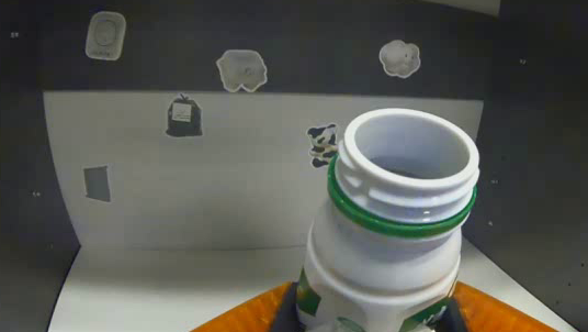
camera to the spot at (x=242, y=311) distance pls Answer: approx. 12.8 cm
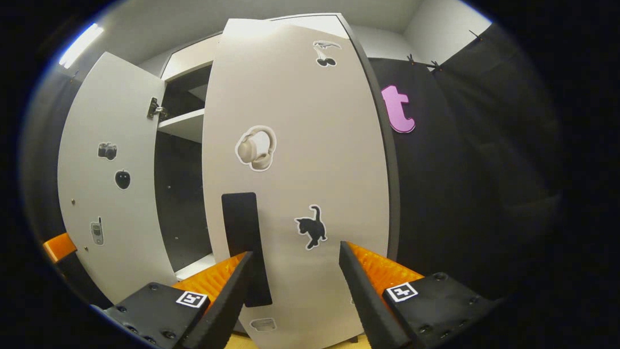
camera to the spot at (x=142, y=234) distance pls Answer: approx. 29.2 cm
